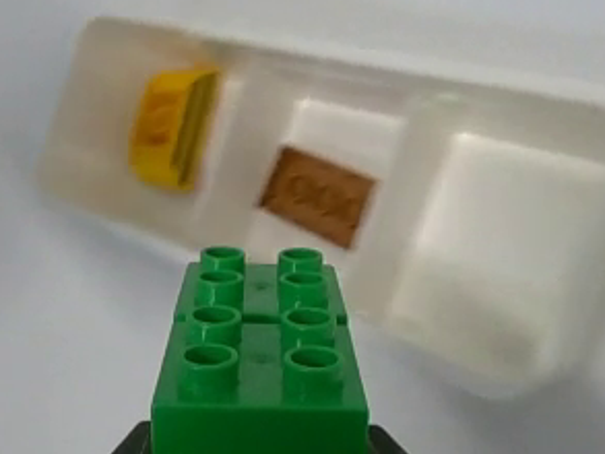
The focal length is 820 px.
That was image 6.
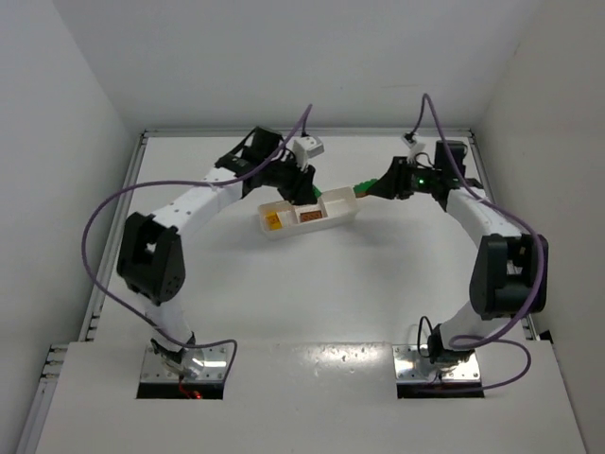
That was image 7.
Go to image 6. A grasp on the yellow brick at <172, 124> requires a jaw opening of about 1.6 inches.
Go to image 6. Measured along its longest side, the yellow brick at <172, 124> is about 2.4 inches.
